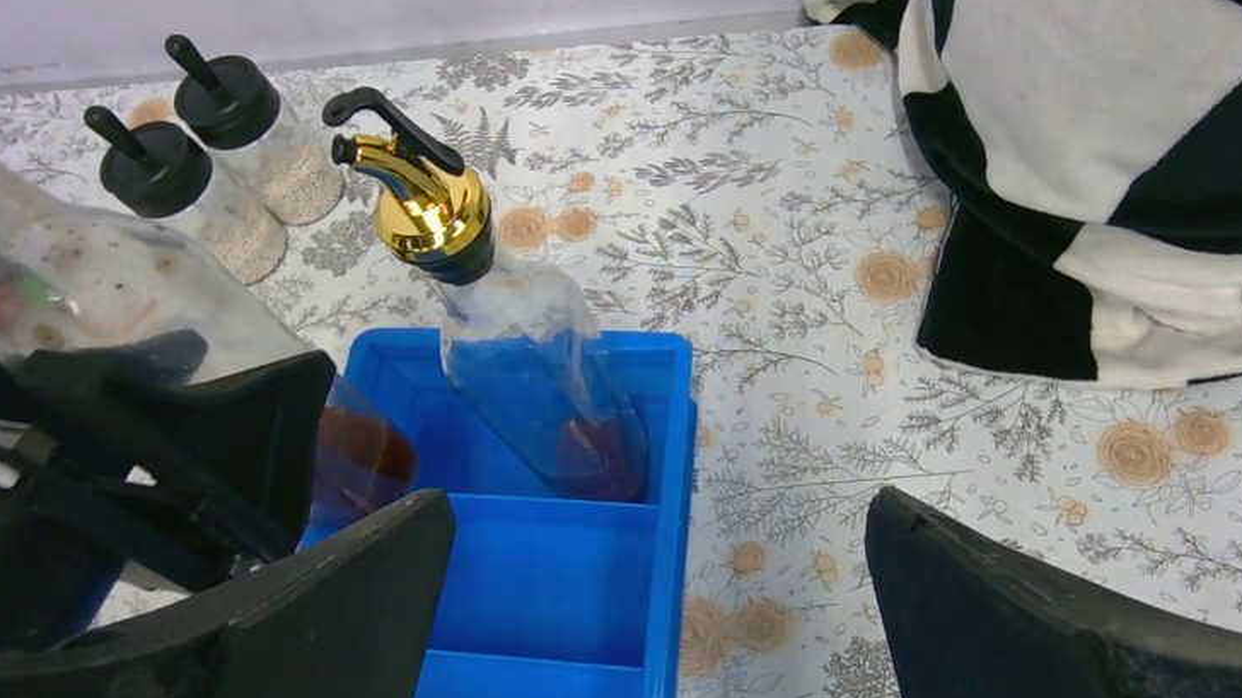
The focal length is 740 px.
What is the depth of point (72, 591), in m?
0.194
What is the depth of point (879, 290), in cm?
48.7
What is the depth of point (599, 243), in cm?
53.1
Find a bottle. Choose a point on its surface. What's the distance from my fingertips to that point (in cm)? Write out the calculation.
Where the fingertips would meet: pixel (655, 504), depth ≈ 14.9 cm
Bottle: pixel (232, 106), depth ≈ 48.2 cm
Ahead = object depth − fingertip depth = 48.2 − 14.9 = 33.3 cm
Right of the fingertips ≈ -28.1 cm
Down from the fingertips ≈ -22.1 cm
Distance = √(ahead² + right² + down²) = √(33.3² + (-28.1)² + (-22.1)²) = 48.9 cm
